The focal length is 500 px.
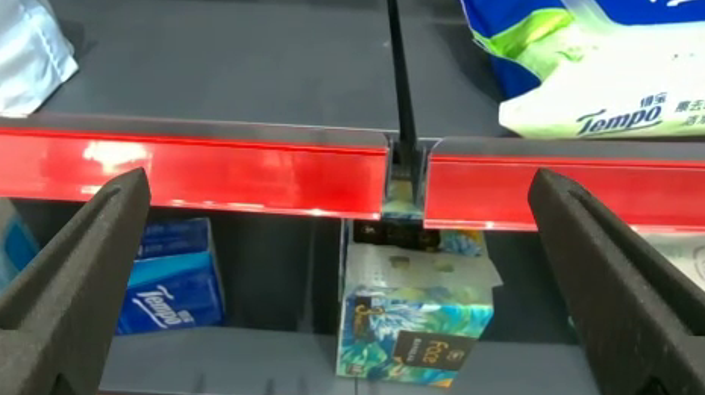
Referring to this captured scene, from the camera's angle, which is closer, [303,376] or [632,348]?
[632,348]

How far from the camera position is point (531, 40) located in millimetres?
257

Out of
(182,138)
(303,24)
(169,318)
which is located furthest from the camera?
(169,318)

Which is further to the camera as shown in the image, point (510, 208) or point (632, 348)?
point (510, 208)

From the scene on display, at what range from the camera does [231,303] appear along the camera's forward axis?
2.080 ft

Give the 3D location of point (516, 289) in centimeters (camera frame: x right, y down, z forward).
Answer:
(21.2, 12.2, 68.9)

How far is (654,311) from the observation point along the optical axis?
0.089 metres

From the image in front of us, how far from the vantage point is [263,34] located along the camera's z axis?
0.312 metres

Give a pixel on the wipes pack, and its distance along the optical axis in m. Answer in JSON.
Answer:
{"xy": [617, 41], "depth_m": 0.250}

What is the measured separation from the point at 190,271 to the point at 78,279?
1.529 ft

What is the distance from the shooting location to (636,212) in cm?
26.6

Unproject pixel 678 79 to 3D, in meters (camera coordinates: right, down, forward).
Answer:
(0.150, -0.055, 0.253)

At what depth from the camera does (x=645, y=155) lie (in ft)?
0.840

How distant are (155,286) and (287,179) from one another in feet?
1.173

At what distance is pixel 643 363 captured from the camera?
8.9cm

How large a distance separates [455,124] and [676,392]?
0.644 ft

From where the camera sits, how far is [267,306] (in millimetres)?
636

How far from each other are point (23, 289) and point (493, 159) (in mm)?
211
